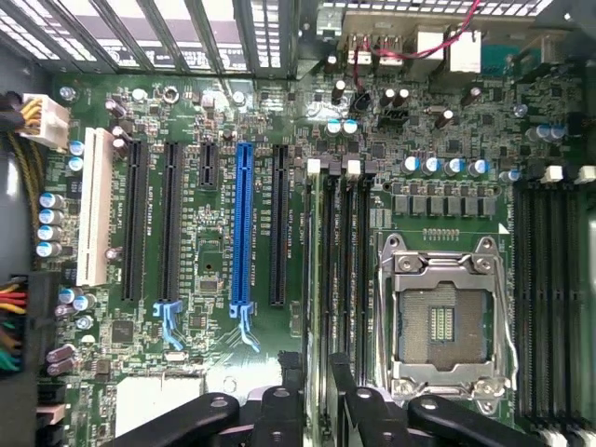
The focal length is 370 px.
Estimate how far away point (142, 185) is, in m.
0.210
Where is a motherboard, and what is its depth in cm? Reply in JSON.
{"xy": [245, 221], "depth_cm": 20.7}
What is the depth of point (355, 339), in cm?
20.9
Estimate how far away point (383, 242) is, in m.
0.214
